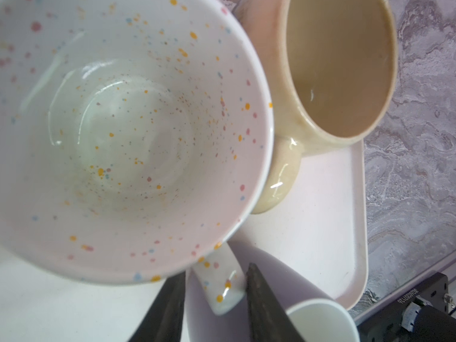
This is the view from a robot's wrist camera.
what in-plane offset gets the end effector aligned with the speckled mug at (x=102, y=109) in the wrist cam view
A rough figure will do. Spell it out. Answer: left: seven centimetres, up: six centimetres
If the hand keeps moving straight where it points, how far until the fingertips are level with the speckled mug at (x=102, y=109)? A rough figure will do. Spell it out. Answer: six centimetres
